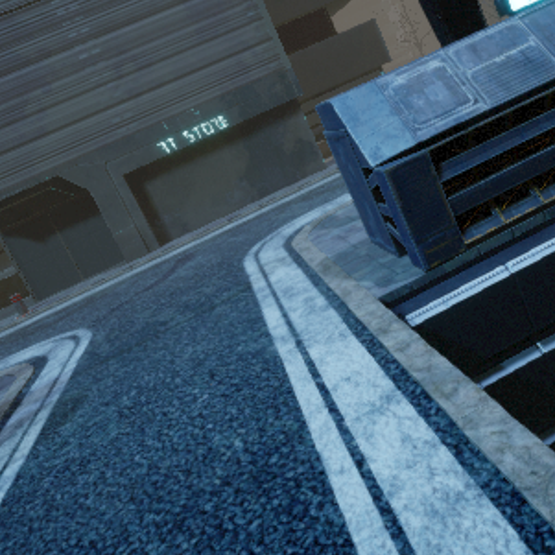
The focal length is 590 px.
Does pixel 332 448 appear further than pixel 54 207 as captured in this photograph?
No

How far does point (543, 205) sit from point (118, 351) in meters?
5.96

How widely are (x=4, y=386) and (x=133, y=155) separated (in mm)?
7644

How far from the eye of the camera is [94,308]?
12.5m

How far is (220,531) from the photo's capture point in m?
3.82

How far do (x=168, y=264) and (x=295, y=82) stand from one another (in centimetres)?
615

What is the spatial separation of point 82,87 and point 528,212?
492 inches

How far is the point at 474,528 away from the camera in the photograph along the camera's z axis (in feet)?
9.50

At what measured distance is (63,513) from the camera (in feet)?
16.5

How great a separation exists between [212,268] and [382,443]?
758cm

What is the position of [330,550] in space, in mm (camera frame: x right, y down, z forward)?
(295, 1392, 3223)

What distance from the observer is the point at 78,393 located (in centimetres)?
773

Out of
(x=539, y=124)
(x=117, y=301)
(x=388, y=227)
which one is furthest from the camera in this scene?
(x=117, y=301)

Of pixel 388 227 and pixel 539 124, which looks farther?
pixel 388 227

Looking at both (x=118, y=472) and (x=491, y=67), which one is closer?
(x=118, y=472)

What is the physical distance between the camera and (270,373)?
18.4ft

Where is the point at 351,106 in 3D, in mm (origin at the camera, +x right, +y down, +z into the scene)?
(828, -1914, 6316)

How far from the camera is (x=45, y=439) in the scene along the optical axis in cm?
676

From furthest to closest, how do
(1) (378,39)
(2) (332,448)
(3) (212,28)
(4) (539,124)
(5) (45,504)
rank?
(1) (378,39) → (3) (212,28) → (4) (539,124) → (5) (45,504) → (2) (332,448)

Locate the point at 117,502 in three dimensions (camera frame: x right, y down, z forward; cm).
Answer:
(-117, 165, 477)

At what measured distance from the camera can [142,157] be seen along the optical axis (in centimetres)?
1573

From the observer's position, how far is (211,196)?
647 inches

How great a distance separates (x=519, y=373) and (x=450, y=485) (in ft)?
10.4
